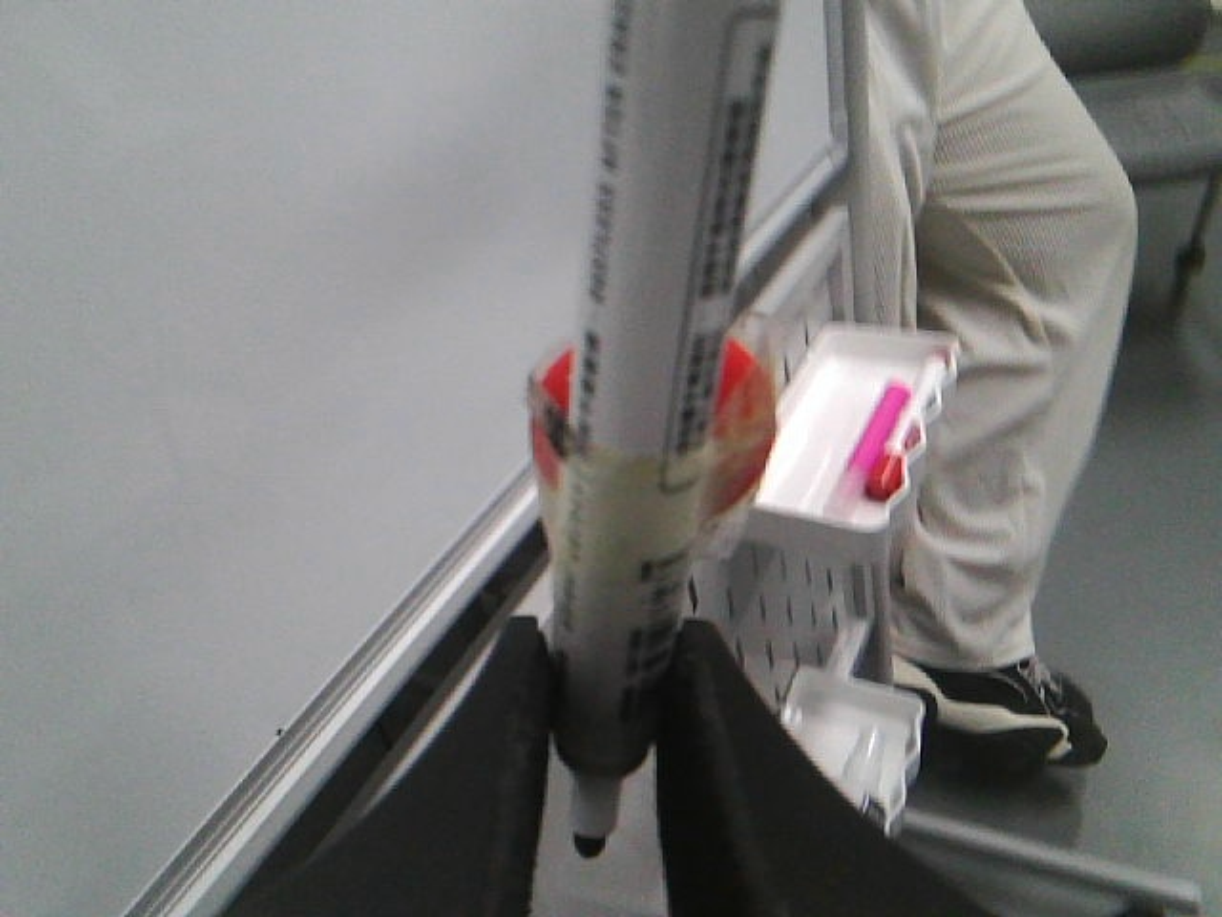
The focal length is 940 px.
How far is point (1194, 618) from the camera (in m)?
1.207
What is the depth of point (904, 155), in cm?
65.6
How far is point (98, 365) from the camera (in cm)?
18.3
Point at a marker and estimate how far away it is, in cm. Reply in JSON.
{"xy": [684, 81], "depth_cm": 7.8}
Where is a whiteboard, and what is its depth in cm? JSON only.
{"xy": [294, 220], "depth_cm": 22.1}
